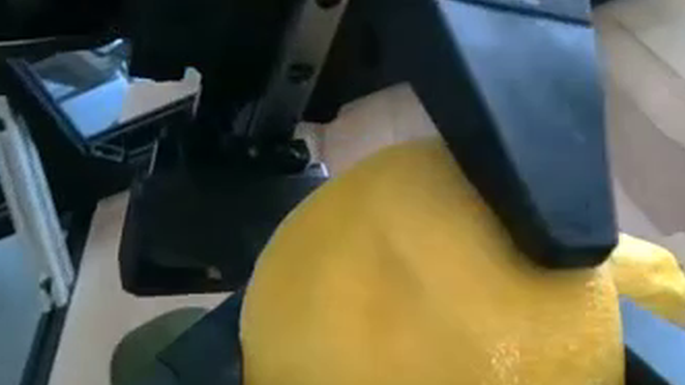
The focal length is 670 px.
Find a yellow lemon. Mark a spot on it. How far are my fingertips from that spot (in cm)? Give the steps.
Where the fingertips would meet: pixel (432, 301), depth ~ 10.9 cm
Yellow lemon: pixel (433, 354), depth ~ 6.8 cm
Forward = object depth - fingertip depth = 6.8 - 10.9 = -4.1 cm
Right of the fingertips ~ -0.4 cm
Down from the fingertips ~ -0.1 cm
Total distance = sqrt(forward**2 + right**2 + down**2) = sqrt((-4.1)**2 + (-0.4)**2 + (-0.1)**2) = 4.1 cm
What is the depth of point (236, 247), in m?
0.14
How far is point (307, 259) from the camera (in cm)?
8.0
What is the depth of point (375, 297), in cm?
7.3
